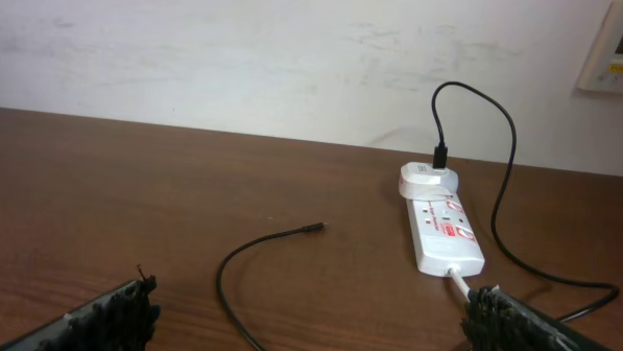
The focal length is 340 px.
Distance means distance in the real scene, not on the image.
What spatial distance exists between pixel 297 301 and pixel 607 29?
22.14 inches

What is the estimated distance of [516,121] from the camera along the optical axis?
55.9 cm

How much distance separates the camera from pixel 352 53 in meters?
0.549

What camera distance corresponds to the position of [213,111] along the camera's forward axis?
0.633 metres

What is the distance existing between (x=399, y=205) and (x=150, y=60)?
0.498m

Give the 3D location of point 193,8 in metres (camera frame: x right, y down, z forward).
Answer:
(-0.193, -0.273, 0.554)

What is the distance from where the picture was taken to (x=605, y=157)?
0.563m

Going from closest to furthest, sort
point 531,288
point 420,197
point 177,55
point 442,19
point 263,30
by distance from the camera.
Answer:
1. point 531,288
2. point 420,197
3. point 442,19
4. point 263,30
5. point 177,55

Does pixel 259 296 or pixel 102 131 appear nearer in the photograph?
pixel 259 296

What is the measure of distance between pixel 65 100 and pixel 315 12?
52.6cm

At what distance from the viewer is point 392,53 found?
1.773 feet

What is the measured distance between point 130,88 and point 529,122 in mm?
711

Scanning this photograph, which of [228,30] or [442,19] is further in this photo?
[228,30]

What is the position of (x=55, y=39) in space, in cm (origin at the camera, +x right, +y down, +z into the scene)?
(-46.4, -24.7, 61.3)

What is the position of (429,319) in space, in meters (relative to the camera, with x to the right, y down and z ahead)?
(0.104, 0.127, 0.297)

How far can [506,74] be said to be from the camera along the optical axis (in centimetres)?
52.8

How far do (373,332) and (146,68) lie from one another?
0.581 meters

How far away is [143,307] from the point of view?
9.1 cm

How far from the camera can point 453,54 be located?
527mm

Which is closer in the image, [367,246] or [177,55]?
[367,246]

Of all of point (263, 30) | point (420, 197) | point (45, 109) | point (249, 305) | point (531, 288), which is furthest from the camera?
point (45, 109)

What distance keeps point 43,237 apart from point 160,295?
16.9 centimetres

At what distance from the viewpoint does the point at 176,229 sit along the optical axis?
38.8cm
